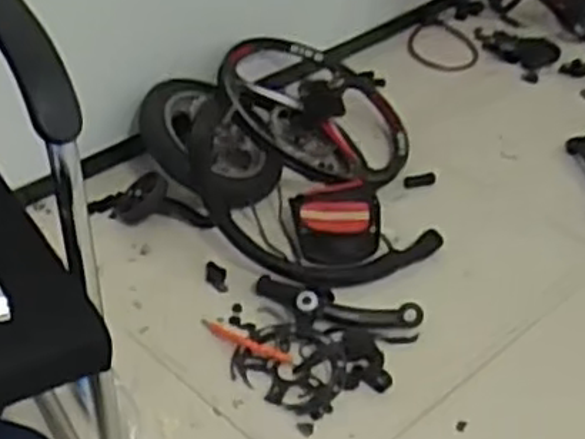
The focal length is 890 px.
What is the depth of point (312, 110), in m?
1.748
